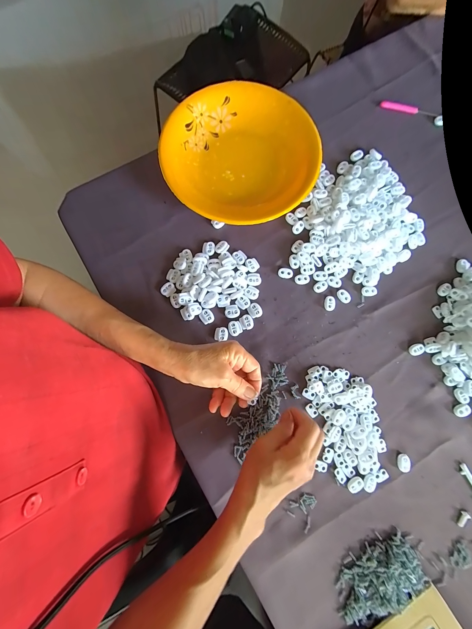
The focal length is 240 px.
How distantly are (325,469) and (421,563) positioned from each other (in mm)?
167

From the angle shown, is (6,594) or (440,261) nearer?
(6,594)

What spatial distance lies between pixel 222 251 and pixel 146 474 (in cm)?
31.9

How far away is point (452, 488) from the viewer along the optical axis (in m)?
0.333

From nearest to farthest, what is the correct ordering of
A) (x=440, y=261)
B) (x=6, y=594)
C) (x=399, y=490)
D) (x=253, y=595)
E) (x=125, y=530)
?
1. (x=6, y=594)
2. (x=125, y=530)
3. (x=399, y=490)
4. (x=440, y=261)
5. (x=253, y=595)

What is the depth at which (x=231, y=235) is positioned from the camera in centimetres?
38.5

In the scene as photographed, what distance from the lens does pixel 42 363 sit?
0.191 metres

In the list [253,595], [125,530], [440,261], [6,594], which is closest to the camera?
[6,594]

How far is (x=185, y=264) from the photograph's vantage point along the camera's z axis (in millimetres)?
367

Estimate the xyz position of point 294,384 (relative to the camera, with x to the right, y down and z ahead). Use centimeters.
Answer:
(8.4, 10.2, 34.8)

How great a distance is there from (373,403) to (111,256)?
0.445m

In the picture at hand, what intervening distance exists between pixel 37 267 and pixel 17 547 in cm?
26.0

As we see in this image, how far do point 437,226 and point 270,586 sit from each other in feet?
1.888

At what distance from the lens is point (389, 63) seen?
45.4 centimetres

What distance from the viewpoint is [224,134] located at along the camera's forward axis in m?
0.414

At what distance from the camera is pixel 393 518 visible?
32.5cm

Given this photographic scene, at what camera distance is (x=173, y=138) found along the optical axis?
1.263ft

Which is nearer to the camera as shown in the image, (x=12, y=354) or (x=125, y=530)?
(x=12, y=354)

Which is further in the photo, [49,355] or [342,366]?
[342,366]

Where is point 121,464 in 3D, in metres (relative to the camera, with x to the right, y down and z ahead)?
(-0.124, 0.163, 0.260)

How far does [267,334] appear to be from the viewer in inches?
14.12

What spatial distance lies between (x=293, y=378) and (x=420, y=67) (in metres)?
0.631

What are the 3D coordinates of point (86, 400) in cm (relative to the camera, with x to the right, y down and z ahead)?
(-13.6, 7.9, 21.9)
